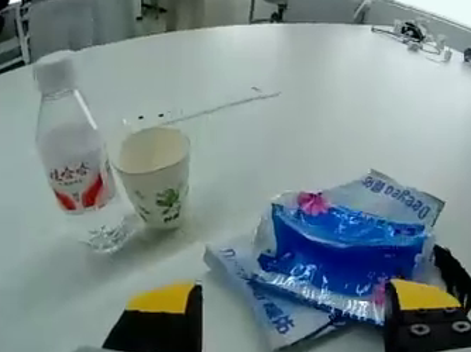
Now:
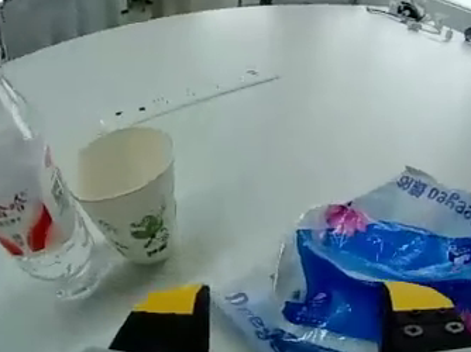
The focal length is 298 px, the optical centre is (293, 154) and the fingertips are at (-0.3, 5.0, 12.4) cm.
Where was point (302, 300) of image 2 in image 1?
[273, 255]
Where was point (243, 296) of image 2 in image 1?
[232, 251]
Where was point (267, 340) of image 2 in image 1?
[245, 280]
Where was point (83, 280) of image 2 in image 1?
[114, 237]
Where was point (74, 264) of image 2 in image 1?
[108, 224]
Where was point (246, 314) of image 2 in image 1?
[232, 263]
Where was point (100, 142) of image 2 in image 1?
[134, 137]
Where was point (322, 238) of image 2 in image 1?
[293, 214]
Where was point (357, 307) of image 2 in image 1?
[315, 264]
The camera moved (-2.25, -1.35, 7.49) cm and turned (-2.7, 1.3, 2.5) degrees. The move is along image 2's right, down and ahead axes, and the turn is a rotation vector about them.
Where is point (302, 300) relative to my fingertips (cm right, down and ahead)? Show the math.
Match in image 1: (273, 255)
Lens distortion: too large to triangulate
Depth by eye ≈ 15.6 cm
Right of the camera ≈ 0.5 cm
Down from the camera ≈ 8.4 cm
Offset = (right, down, depth) - fingertips = (0.5, 8.4, 15.6) - (-0.3, 5.0, 12.4) = (0.8, 3.4, 3.2) cm
Is that point where the fingertips would close? no
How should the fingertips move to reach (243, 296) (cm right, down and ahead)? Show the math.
Match in image 1: (232, 251)
Lens distortion: too large to triangulate
Depth by eye ≈ 16.4 cm
Right of the camera ≈ -3.0 cm
Down from the camera ≈ 8.6 cm
Offset = (right, down, depth) - fingertips = (-3.0, 8.6, 16.4) - (-0.3, 5.0, 12.4) = (-2.7, 3.6, 4.0) cm
Is that point where the fingertips would close? no
